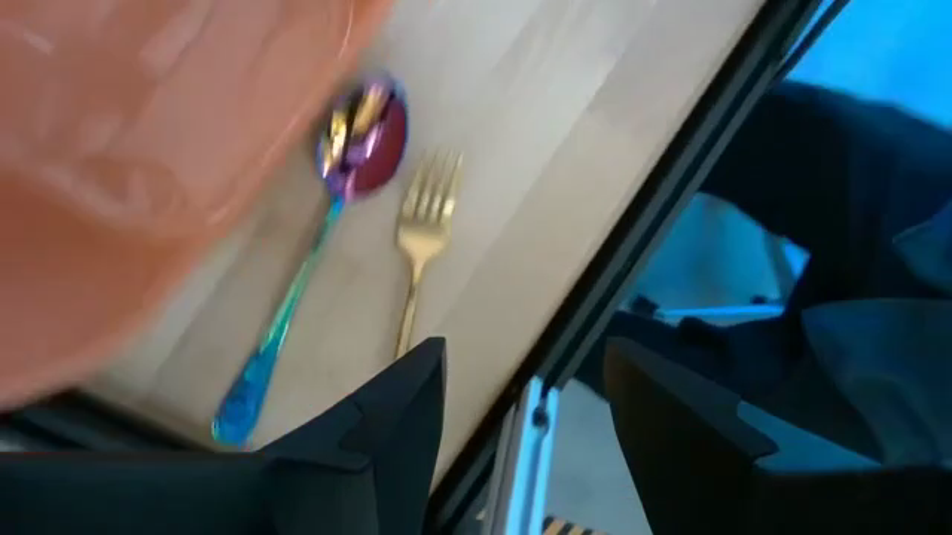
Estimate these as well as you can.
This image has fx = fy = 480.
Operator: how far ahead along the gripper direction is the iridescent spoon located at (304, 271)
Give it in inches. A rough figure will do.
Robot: 4
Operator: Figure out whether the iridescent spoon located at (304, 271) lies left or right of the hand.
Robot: left
